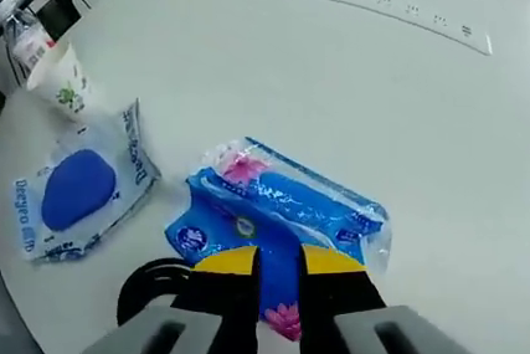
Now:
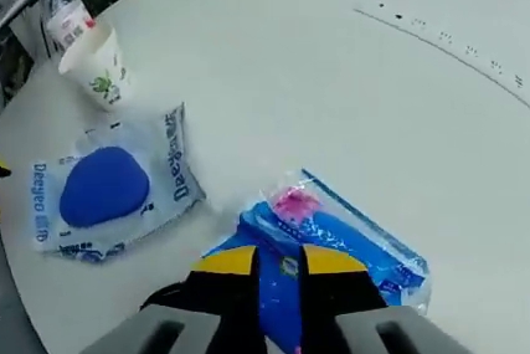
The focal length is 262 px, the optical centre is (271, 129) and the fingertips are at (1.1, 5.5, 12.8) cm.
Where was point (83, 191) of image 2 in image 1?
[60, 196]
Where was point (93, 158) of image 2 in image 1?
[66, 164]
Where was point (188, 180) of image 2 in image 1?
[145, 163]
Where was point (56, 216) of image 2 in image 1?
[40, 225]
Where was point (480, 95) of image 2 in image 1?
[425, 47]
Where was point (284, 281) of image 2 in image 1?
[240, 241]
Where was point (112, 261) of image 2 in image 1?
[90, 253]
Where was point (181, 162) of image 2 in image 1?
[138, 148]
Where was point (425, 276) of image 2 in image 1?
[383, 221]
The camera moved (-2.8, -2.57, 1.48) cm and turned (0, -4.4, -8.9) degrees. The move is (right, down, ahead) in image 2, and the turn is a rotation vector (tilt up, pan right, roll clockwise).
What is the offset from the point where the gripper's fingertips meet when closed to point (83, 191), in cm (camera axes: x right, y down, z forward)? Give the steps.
Same point in image 1: (60, 196)
Lens distortion: too large to triangulate
Depth by eye ≈ 19.8 cm
Right of the camera ≈ -18.0 cm
Down from the camera ≈ 5.9 cm
Offset = (right, down, depth) − fingertips = (-18.0, 5.9, 19.8) − (1.1, 5.5, 12.8) = (-19.1, 0.4, 7.0) cm
Between the fingers? no
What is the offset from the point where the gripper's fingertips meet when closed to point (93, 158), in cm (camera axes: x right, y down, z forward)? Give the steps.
Same point in image 1: (66, 164)
Lens distortion: too large to triangulate
Depth by eye ≈ 21.6 cm
Right of the camera ≈ -17.7 cm
Down from the camera ≈ 2.9 cm
Offset = (right, down, depth) − fingertips = (-17.7, 2.9, 21.6) − (1.1, 5.5, 12.8) = (-18.8, -2.6, 8.8) cm
Between the fingers? no
